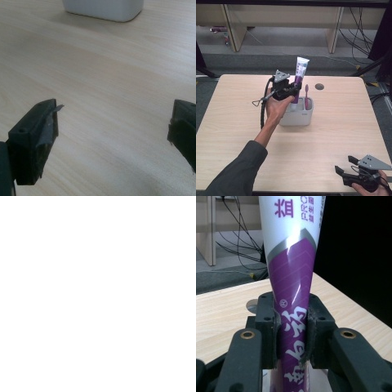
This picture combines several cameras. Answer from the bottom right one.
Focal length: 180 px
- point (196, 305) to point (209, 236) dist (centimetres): 133
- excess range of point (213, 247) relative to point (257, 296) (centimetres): 110
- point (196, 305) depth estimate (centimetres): 34
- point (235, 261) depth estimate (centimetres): 179
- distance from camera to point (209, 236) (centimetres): 145
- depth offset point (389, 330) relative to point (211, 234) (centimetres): -98
